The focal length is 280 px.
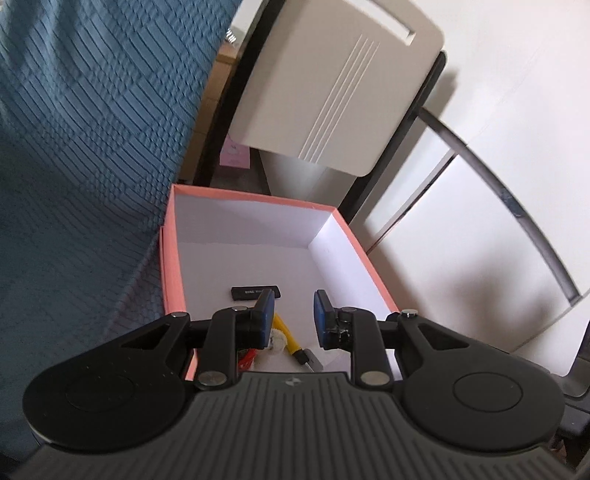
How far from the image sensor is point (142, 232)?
40.4 centimetres

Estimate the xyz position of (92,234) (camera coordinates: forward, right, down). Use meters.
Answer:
(0.355, -0.319, -0.002)

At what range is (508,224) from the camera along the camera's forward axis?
354 millimetres

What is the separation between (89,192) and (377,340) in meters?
0.431

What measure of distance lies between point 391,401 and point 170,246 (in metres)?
0.310

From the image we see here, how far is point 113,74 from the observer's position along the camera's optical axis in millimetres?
244

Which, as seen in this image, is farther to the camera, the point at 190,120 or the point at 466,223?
the point at 466,223

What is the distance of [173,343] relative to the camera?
0.241ft

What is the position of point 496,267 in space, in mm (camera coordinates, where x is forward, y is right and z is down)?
(370, 336, 53)

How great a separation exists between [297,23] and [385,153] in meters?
0.298

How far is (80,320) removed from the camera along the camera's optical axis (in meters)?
0.266

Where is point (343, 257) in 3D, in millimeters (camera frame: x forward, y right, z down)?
(486, 88, 39)

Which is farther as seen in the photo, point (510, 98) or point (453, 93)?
point (453, 93)

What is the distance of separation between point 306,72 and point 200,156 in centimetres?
19.7

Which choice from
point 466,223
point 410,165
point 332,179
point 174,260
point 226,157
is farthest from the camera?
point 226,157

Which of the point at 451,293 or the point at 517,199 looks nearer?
the point at 517,199

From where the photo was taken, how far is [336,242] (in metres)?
0.505

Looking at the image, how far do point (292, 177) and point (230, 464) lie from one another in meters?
1.044

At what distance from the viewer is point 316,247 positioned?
0.555m

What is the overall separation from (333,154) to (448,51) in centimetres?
41.7

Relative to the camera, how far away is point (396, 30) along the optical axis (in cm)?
32.9

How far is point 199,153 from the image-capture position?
1.281ft

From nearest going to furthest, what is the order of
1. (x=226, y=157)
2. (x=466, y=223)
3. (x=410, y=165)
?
(x=466, y=223) → (x=410, y=165) → (x=226, y=157)
